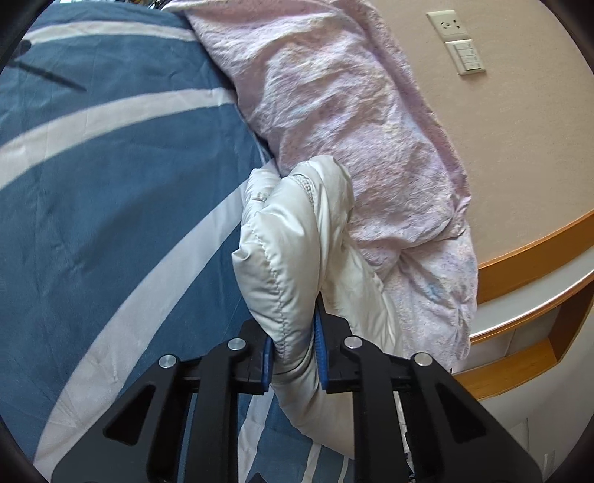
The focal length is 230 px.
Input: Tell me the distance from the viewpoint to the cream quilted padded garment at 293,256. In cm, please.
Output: 9.0 centimeters
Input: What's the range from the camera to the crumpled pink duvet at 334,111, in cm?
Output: 27.5 centimeters
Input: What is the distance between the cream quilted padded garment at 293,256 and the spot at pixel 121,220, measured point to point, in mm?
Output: 114 millimeters
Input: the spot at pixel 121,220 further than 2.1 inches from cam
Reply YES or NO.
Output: YES
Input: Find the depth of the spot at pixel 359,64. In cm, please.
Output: 25.9 centimeters
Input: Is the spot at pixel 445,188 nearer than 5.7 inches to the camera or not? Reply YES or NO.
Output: NO
